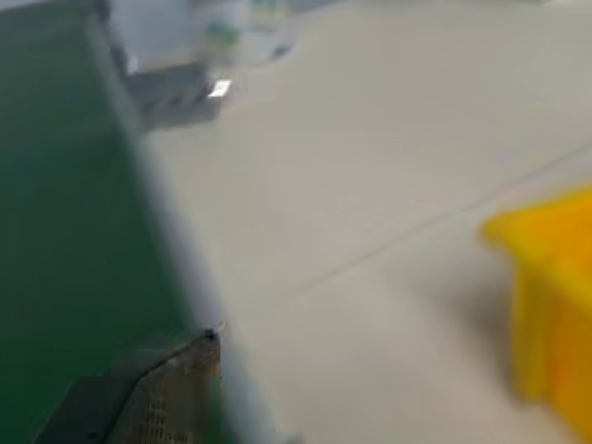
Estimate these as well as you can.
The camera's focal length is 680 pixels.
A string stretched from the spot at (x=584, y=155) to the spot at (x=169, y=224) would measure 270 millimeters.
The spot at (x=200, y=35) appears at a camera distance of 598 millimeters.
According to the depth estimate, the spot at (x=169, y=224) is 282 millimeters from the camera.
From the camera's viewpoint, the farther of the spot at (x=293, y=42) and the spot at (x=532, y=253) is the spot at (x=293, y=42).
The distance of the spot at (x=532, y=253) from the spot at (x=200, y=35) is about 437 millimeters.
